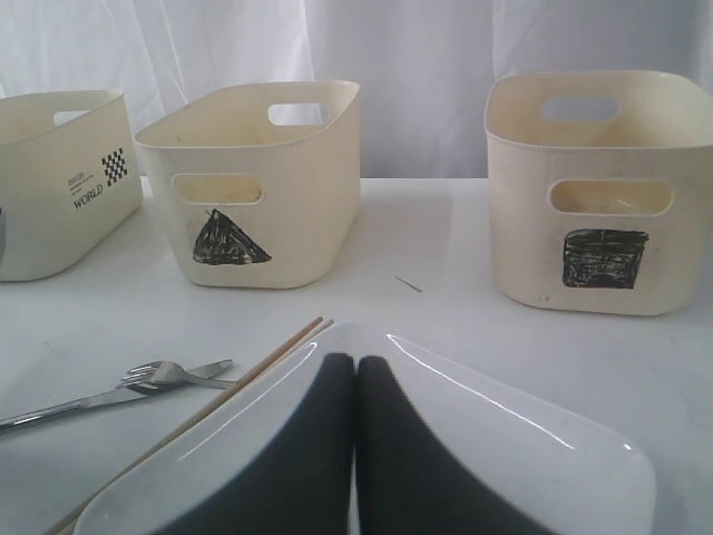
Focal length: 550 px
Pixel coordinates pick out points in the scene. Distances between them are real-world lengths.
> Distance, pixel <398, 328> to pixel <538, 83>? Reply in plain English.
Just about 29.2 cm.
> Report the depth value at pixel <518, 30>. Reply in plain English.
It's 64.6 cm away.
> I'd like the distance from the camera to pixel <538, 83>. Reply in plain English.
Approximately 55.6 cm.
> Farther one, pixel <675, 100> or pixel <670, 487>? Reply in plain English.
Pixel <675, 100> lies farther out.
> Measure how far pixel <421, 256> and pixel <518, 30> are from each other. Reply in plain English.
Looks like 30.0 cm.
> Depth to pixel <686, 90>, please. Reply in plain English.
Looks like 48.0 cm.
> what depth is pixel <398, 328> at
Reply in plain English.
I'd say 46.4 cm.
